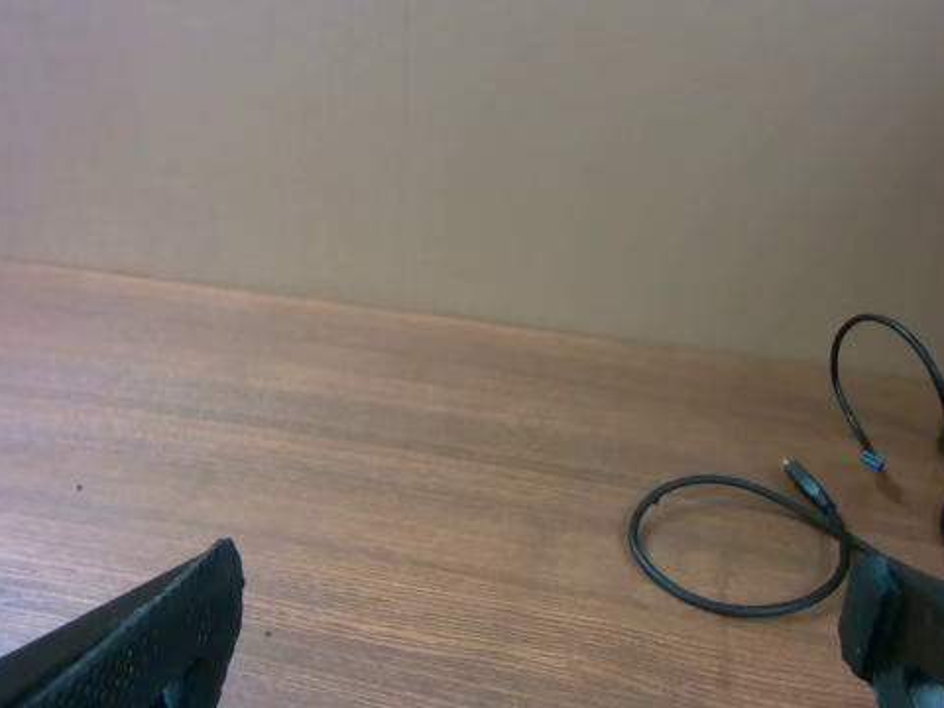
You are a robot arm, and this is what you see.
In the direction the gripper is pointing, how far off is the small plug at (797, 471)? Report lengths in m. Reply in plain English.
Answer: Along the tool axis, the small plug at (797, 471) sits beyond the tool tip by 0.287 m.
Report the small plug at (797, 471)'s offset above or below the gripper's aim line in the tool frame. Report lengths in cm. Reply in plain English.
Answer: The gripper's vertical error to the small plug at (797, 471), expressed in its own frame, is 18.0 cm down.
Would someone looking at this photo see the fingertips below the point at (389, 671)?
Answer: No.
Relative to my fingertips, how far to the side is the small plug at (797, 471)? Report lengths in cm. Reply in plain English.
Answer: The left/right displacement of the small plug at (797, 471) relative to the tool tip is 16.3 cm to the right.
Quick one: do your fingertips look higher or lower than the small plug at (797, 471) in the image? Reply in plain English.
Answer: In the image, the fingertips appear lower than the small plug at (797, 471).
